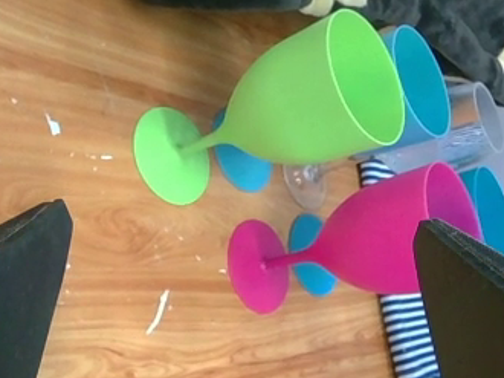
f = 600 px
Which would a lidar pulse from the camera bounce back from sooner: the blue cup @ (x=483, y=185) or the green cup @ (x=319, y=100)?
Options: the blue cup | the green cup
the green cup
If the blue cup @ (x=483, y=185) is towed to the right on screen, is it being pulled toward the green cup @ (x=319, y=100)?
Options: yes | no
no
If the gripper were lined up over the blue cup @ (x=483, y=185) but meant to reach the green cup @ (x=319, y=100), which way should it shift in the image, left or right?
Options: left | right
left
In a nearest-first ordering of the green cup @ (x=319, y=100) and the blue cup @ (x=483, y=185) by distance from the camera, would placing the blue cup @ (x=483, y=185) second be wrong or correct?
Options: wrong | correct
correct
